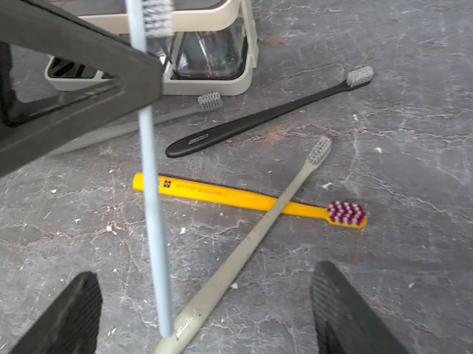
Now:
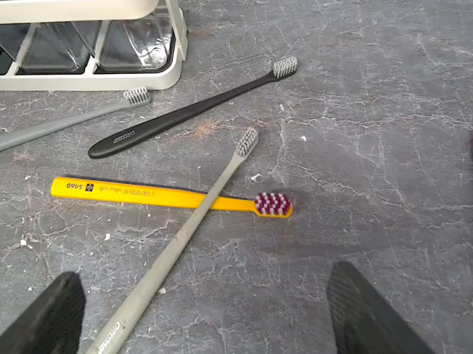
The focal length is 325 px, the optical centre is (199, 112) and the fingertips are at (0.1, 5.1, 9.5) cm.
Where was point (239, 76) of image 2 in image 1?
[310, 84]
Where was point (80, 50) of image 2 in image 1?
[159, 57]
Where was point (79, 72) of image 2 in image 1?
[158, 78]
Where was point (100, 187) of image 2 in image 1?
[176, 184]
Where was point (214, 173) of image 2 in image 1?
[285, 178]
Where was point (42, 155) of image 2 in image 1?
[124, 152]
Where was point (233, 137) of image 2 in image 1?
[304, 144]
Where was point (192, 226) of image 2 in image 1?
[263, 228]
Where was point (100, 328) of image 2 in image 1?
[177, 313]
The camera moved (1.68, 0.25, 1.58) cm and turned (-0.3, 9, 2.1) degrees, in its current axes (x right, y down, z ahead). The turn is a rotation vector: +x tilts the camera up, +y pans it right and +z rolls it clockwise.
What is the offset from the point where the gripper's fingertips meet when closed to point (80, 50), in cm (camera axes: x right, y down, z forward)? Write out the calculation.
Same point in image 1: (159, 57)
Lens distortion: small
Corrected for the turn = (159, 57) rotated by (0.3, -9, -2.1) degrees = (104, 56)
Disparity in x = 104 - 80 = 24 px
Pixels from centre = 104 - 199 = -95 px
Depth = (focal length · move right - pixels from centre · move ahead) / disparity = (325 · 1.68 - (-95) · 1.58) / 24 = (546 - (-150.1)) / 24 = 696.1 / 24 = 29.0 cm
Right of the camera ≈ -10.6 cm
Down from the camera ≈ -5.1 cm
Offset = (right, down, depth) - fingertips = (-10.6, -5.1, 29.0) - (0.1, 5.1, 9.5) = (-10.7, -10.2, 19.5) cm
If I closed now, would that point be between the fingertips? no
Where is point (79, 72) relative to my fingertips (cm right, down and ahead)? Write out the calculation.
Same point in image 1: (158, 78)
Lens distortion: small
Corrected for the turn = (158, 78) rotated by (0.3, -9, -2.1) degrees = (103, 78)
Disparity in x = 103 - 79 = 24 px
Pixels from centre = 103 - 199 = -96 px
Depth = (focal length · move right - pixels from centre · move ahead) / disparity = (325 · 1.68 - (-96) · 1.58) / 24 = (546 - (-151.68)) / 24 = 697.68 / 24 = 29.1 cm
Right of the camera ≈ -10.7 cm
Down from the camera ≈ -3.3 cm
Offset = (right, down, depth) - fingertips = (-10.7, -3.3, 29.1) - (0.1, 5.1, 9.5) = (-10.8, -8.4, 19.6) cm
If I closed now, would that point be between the fingertips? no
